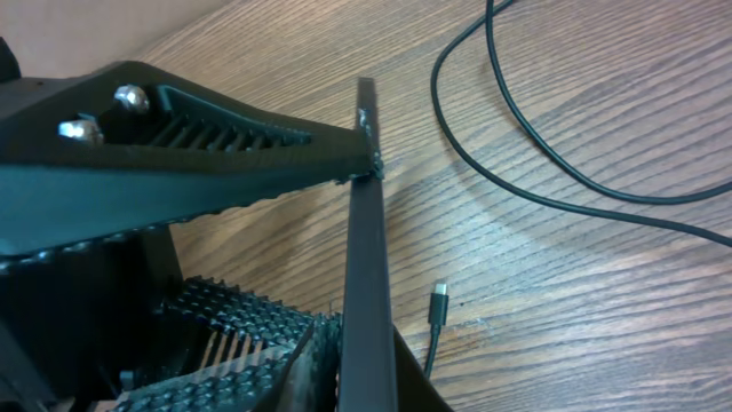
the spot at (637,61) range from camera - 26.2 cm
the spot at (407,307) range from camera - 25.9 cm
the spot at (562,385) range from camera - 22.0 cm
